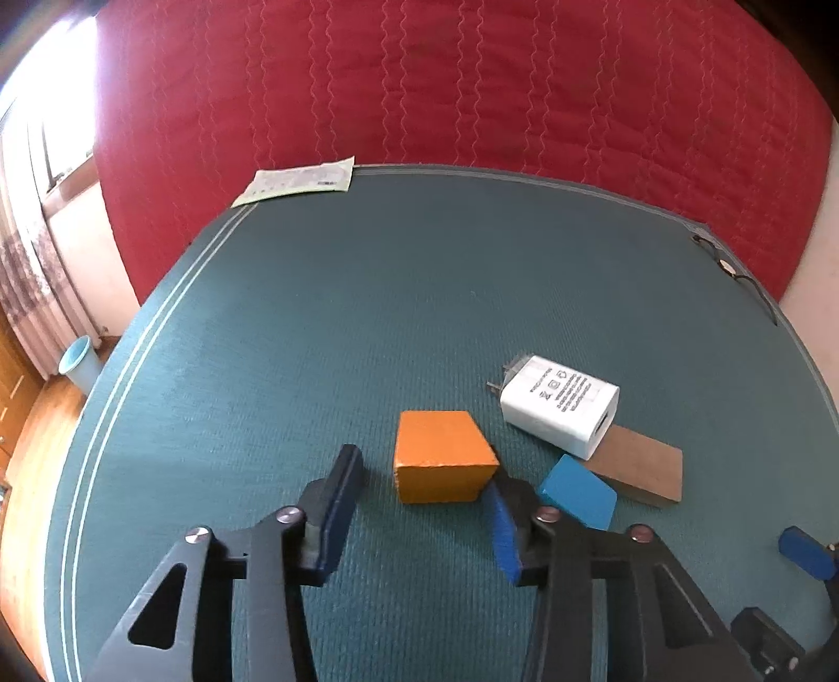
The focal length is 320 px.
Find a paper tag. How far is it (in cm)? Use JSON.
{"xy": [333, 176], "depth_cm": 33.3}
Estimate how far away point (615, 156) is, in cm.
35.2
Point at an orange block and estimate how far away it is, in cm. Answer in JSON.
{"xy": [444, 460], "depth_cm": 9.5}
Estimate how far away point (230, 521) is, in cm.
10.6
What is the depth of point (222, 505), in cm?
10.9
